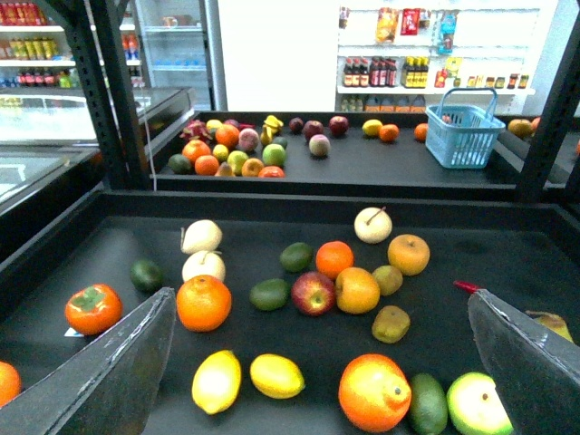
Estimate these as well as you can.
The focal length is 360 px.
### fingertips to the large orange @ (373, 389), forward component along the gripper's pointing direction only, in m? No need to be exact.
0.22

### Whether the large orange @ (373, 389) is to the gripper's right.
Yes.

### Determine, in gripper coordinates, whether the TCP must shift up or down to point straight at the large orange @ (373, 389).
down

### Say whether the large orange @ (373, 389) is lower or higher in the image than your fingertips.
Lower.

